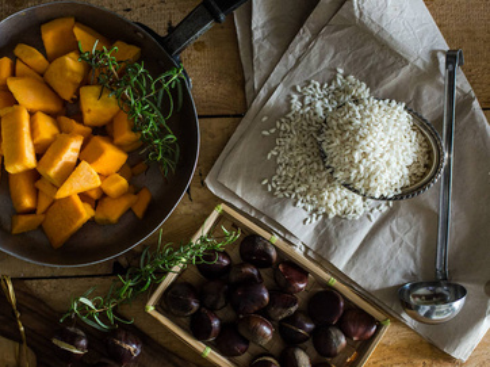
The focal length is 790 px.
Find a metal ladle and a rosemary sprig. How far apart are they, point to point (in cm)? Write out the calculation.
Metal ladle: at (439, 289), depth ≈ 70.3 cm
Rosemary sprig: at (144, 278), depth ≈ 68.5 cm
Gap in the image plane ≈ 26.1 cm
Depth gap = 70.3 − 68.5 = 1.8 cm
Total distance = √(gap in the image plane² + depth gap²) = √(26.1² + 1.8²) = 26.2 cm
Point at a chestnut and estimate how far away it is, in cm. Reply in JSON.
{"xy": [249, 298], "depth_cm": 68.7}
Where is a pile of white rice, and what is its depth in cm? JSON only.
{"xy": [306, 153], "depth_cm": 70.8}
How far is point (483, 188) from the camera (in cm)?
71.0
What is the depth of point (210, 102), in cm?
72.9
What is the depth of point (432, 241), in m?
0.715
